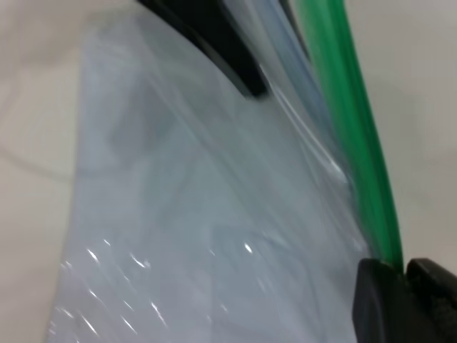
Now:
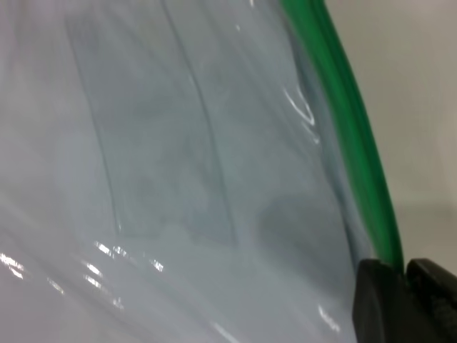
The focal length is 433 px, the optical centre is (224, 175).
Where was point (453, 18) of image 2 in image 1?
out of view
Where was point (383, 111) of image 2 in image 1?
[434, 257]
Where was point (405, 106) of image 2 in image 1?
[454, 254]
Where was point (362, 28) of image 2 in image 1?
[415, 182]
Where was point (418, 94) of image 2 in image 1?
out of view
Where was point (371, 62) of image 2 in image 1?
[423, 212]
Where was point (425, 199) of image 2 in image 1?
out of view
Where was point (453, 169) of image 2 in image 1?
out of view
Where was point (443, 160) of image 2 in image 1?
out of view
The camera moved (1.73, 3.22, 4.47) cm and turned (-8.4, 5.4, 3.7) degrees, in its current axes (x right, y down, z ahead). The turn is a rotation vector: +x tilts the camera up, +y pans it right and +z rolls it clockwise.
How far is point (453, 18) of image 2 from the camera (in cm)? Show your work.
Match in image 1: out of view, so can't triangulate
Depth ≈ 21.4 cm
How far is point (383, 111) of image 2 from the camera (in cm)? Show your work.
Match in image 1: (434, 257)
Lens distortion: small
Corrected for the turn = (434, 257) rotated by (8.4, -5.4, -3.7) degrees = (386, 179)
Disparity in y = 179 − 111 = 68 px
Pixels from centre = 179 − 175 = 4 px
Depth = (focal length × move down − pixels from centre × move ahead) ÷ disparity = (433 × 3.22 − 4 × 4.47) ÷ 68 = (1394.26 − 17.88) ÷ 68 = 1376.38 ÷ 68 = 20.2 cm
